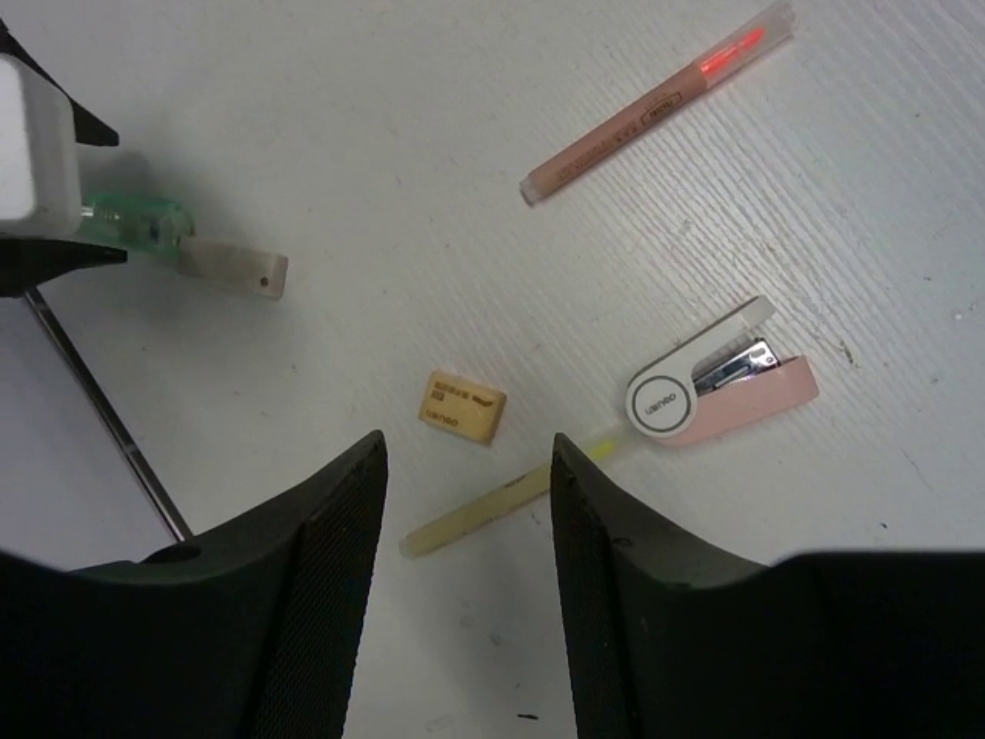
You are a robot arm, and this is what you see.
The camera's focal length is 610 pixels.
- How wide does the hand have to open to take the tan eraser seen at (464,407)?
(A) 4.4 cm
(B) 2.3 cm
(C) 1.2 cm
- (B) 2.3 cm
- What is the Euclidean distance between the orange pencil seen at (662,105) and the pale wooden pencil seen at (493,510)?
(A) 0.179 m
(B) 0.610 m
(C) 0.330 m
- (A) 0.179 m
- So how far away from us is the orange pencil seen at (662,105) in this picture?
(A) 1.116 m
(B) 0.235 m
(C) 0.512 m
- (B) 0.235 m
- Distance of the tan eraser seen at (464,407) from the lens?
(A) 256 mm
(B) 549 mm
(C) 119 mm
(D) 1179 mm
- (A) 256 mm
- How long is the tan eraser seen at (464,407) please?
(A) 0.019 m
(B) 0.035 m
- (B) 0.035 m
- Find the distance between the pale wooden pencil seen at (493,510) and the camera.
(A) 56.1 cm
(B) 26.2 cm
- (B) 26.2 cm
